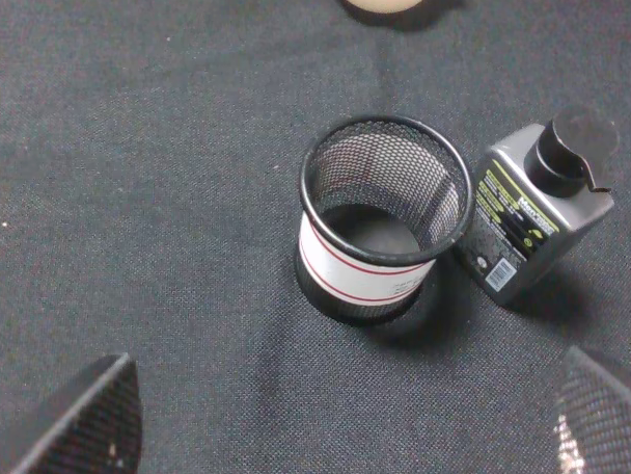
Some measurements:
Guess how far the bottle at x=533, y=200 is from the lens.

31.6 centimetres.

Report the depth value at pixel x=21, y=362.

Looks like 35.3 centimetres.

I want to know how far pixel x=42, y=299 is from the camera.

Looks like 37.0 centimetres.

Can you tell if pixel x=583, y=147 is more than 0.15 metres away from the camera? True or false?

True.

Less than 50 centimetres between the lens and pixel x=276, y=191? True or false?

True.

